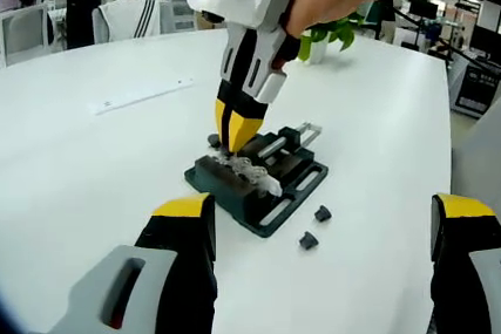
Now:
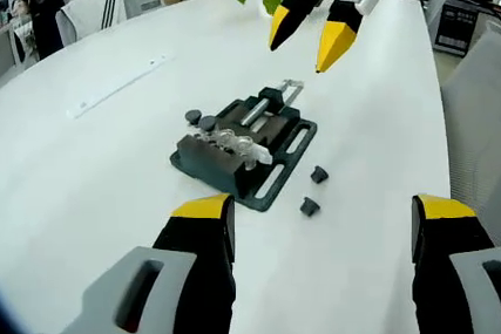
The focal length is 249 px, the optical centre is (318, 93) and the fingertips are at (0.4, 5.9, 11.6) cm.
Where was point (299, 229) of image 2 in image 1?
[299, 260]
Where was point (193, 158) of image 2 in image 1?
[207, 178]
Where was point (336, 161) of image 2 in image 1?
[341, 204]
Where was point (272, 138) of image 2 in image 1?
[285, 174]
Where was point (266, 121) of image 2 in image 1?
[281, 158]
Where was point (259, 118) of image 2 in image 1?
[275, 154]
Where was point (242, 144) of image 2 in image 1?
[256, 174]
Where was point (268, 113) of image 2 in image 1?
[284, 150]
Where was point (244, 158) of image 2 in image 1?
[256, 187]
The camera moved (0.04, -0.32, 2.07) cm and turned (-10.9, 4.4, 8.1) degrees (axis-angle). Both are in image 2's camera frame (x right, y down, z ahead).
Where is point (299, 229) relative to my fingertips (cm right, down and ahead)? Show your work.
Match in image 1: (299, 260)
Lens distortion: too large to triangulate
Estimated depth: about 20.5 cm
Right of the camera: about -1.7 cm
Down from the camera: about 12.6 cm
From the fingertips = (right, down, depth) - fingertips = (-1.7, 12.6, 20.5) - (0.4, 5.9, 11.6) = (-2.1, 6.7, 8.9) cm
If I closed now, would that point be between the fingertips? no
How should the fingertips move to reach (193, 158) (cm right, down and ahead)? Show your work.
Match in image 1: (207, 178)
Lens distortion: too large to triangulate
Estimated depth: about 22.0 cm
Right of the camera: about -12.6 cm
Down from the camera: about 6.6 cm
From the fingertips = (right, down, depth) - fingertips = (-12.6, 6.6, 22.0) - (0.4, 5.9, 11.6) = (-13.0, 0.7, 10.4) cm
If I closed now, would that point be between the fingertips? no
